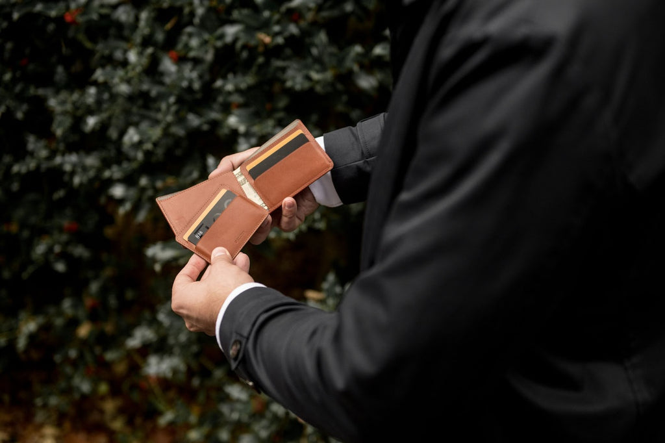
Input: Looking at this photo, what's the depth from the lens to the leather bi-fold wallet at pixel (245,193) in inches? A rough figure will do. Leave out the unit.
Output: 38
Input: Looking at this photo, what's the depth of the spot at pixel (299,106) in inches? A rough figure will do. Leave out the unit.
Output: 50
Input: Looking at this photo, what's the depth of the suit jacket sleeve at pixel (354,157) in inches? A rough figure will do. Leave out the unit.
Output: 37
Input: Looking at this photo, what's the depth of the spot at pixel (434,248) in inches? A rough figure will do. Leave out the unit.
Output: 23
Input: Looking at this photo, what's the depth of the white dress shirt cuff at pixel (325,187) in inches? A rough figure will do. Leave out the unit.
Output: 39
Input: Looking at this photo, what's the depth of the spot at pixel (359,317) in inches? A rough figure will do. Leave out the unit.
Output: 25
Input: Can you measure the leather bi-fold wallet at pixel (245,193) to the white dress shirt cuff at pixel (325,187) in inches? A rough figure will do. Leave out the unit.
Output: 4
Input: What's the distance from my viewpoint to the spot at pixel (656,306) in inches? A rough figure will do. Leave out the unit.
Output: 26
